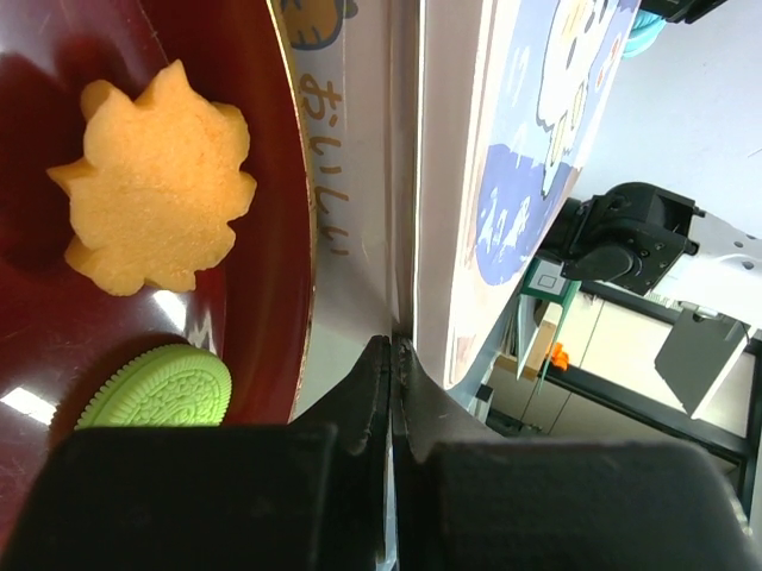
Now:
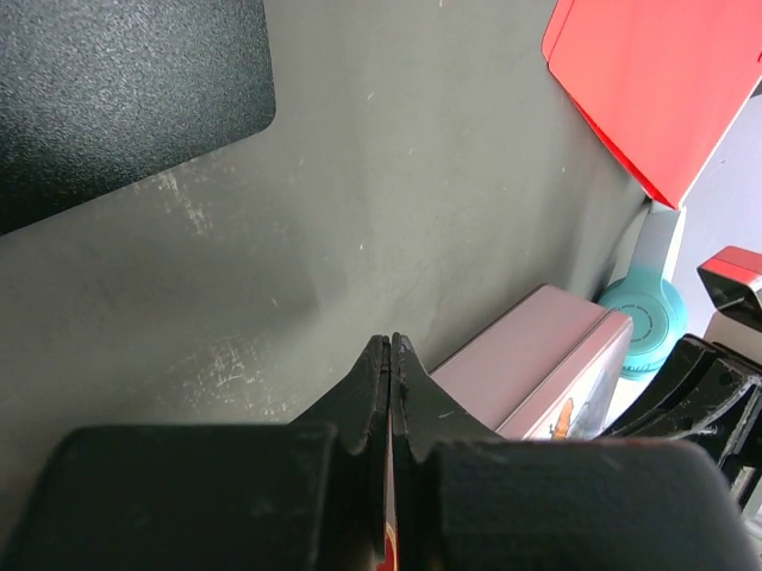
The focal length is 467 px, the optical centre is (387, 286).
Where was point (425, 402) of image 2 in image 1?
on the gripper
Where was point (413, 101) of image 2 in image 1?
out of view
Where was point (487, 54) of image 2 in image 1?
out of view
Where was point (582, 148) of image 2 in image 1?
out of view
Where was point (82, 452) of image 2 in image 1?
on the gripper
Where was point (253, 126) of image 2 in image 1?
out of view
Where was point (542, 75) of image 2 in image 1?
out of view
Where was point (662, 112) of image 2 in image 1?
out of view
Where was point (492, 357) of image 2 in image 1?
out of view
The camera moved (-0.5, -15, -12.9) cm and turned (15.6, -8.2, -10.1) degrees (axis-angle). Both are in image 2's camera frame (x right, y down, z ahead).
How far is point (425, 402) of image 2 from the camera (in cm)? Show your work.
In image 1: it moves with the camera, so can't triangulate
Estimated depth ≈ 9.1 cm
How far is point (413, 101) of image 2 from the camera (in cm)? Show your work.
In image 1: out of view, so can't triangulate
Estimated depth ≈ 15.0 cm
